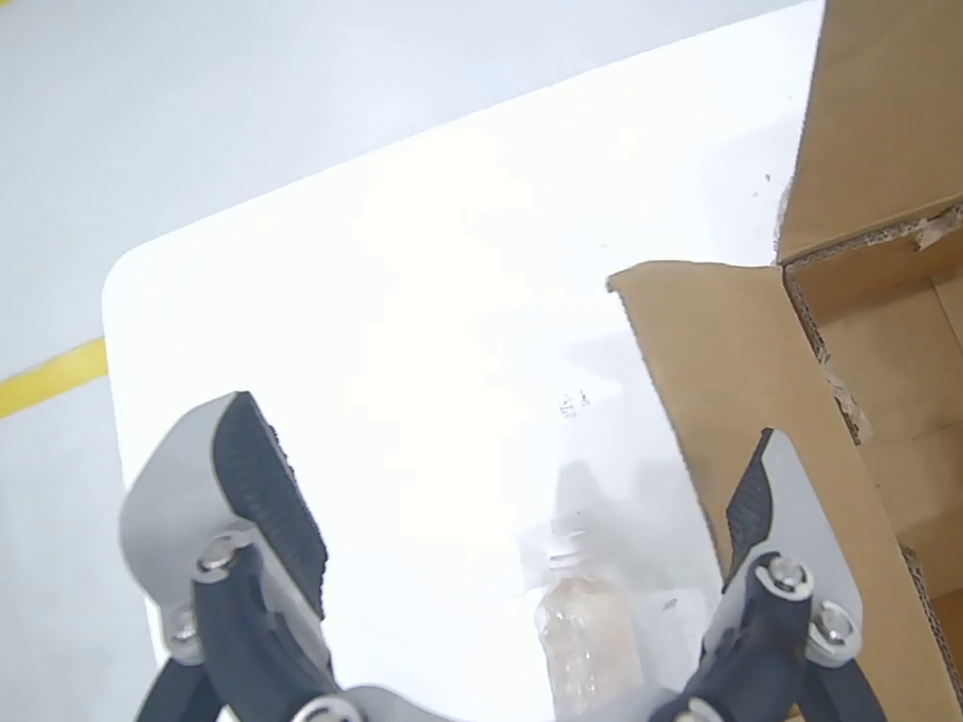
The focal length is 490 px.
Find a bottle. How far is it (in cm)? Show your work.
Position in the image: (583, 616)
Opposite edges: (537, 632), (629, 612)
Apparent span = √((629 - 537)² + (632 - 612)²) = 94 px
Actual span ≈ 7.1 cm
Depth = focal length × actual span / apparent span = 490 × 7.1 / 94 = 37.0 cm
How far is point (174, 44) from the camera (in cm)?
125.3
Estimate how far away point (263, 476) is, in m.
0.104
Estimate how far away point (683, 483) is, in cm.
37.2
